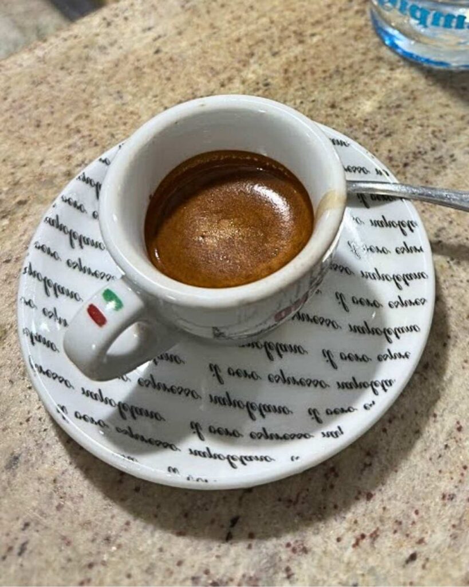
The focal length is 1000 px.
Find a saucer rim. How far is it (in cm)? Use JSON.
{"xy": [248, 477], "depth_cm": 25.9}
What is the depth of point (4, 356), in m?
0.305
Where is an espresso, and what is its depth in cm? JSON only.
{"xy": [227, 219], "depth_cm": 28.5}
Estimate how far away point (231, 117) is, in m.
0.281
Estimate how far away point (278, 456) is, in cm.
26.4
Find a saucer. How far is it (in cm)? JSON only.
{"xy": [243, 382], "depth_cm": 28.0}
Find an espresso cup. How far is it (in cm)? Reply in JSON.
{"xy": [181, 299], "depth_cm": 24.8}
